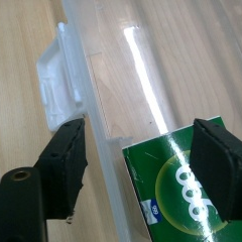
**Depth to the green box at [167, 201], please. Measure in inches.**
Maybe 6 inches.

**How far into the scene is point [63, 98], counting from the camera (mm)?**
Roughly 173 millimeters from the viewpoint.

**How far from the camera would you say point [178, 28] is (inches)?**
The depth is 10 inches.

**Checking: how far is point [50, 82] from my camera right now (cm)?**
That's 19 centimeters.

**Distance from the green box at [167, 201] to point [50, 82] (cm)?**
My estimate is 14 centimeters.

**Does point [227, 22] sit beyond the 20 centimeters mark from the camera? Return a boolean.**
True

